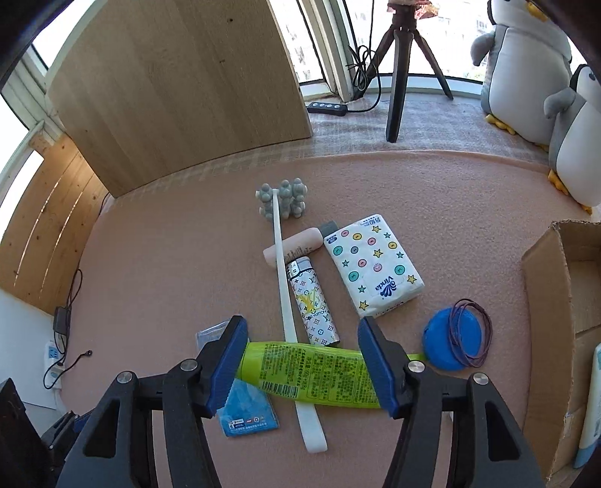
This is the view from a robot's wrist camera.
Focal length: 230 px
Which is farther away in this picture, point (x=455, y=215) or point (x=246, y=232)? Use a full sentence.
Comparing point (x=455, y=215) with point (x=246, y=232), the object at greater depth is point (x=246, y=232).
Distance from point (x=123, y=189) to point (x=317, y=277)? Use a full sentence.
Point (x=123, y=189) lies at a distance from point (x=317, y=277) of about 54.7 centimeters.
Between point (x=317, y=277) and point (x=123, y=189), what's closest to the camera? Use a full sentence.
Comparing how far point (x=317, y=277) and point (x=123, y=189) are from the camera, the nearer is point (x=317, y=277).
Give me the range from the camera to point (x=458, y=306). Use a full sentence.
From where the picture was taken, point (x=458, y=306) is about 14.7 centimeters away.
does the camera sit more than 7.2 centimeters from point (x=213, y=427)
yep
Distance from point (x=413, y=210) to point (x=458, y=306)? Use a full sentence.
The direct distance between point (x=458, y=306) and point (x=413, y=210) works out to 10.4 centimeters.
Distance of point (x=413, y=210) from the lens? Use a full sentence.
The estimated depth of point (x=413, y=210) from the camera is 20.6 centimeters.
